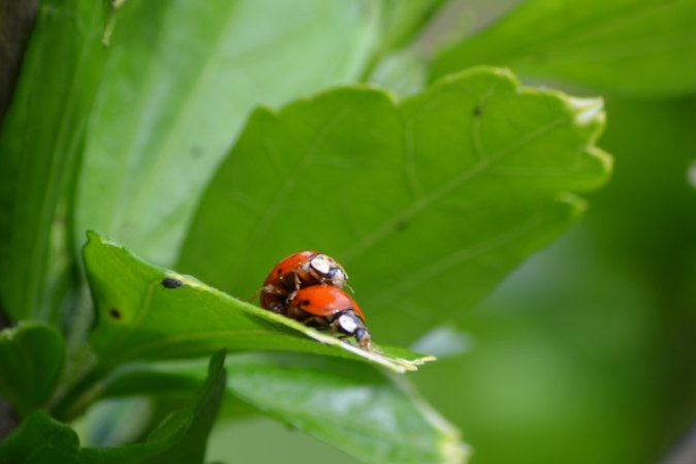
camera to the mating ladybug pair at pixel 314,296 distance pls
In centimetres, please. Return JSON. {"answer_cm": 13.9}
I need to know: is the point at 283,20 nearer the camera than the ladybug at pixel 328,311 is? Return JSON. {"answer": false}
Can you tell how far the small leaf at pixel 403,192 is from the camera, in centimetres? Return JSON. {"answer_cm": 14.9}
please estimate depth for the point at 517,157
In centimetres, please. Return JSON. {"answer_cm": 14.5}
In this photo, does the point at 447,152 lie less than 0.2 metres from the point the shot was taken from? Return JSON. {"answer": true}
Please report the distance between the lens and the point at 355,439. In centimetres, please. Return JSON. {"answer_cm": 15.0}
